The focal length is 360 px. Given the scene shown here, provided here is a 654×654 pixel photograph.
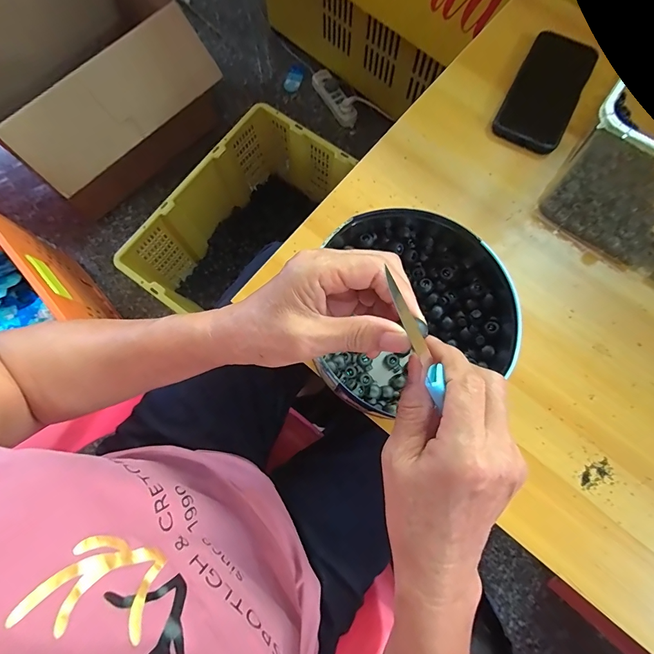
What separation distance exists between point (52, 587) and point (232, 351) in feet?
0.461

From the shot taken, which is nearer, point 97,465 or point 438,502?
point 438,502

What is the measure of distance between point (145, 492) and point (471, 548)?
0.204 m

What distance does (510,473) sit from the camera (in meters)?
0.199

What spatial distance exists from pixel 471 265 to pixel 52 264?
33.60 inches

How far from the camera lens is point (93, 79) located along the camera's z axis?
71.8cm

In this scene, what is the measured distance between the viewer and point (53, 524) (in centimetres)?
18.0

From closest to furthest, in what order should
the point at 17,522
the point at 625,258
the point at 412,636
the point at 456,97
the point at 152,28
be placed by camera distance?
the point at 17,522 → the point at 412,636 → the point at 625,258 → the point at 456,97 → the point at 152,28

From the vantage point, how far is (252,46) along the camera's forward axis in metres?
1.112

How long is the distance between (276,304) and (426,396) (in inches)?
4.14

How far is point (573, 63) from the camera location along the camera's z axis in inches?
17.22

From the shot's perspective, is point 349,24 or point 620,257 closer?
point 620,257

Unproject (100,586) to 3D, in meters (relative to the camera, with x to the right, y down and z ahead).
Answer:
(-0.113, 0.129, 0.180)

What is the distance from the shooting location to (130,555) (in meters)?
0.199

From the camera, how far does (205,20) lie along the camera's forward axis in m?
1.123

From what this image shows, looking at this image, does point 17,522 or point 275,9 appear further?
point 275,9

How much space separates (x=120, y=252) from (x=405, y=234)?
1.964 feet

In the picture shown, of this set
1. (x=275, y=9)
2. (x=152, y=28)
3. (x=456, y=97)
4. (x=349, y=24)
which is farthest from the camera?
(x=275, y=9)

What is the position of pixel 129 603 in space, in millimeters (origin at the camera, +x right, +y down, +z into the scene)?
(-101, 140, 184)

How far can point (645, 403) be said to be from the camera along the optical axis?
1.197ft

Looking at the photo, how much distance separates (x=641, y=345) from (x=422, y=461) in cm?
33.4

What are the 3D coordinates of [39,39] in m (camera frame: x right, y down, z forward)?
(-0.699, -0.699, 0.882)

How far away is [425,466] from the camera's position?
20.1 centimetres
